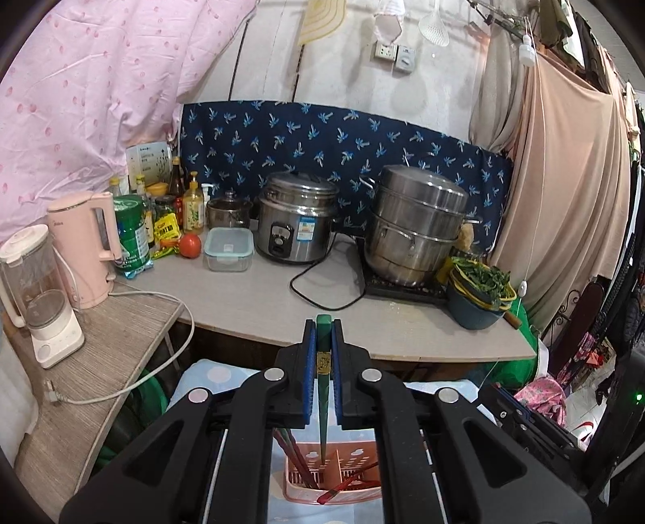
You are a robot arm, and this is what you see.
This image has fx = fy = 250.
Prompt: Compare the depth of the point at [508, 264] and the point at [235, 267]. Which is farther?
Response: The point at [508, 264].

Prompt: Let me know the depth of the point at [157, 182].
Response: ~78.9 cm.

Prompt: How far is the point at [385, 406] away from the point at [508, 264]?
Response: ~114.8 cm.

Prompt: Say which is more distant from the camera: the point at [515, 216] or the point at [115, 219].
Response: The point at [515, 216].

Prompt: Measure the point at [235, 267] to the point at [290, 215], straight line.
Response: ~21.4 cm.

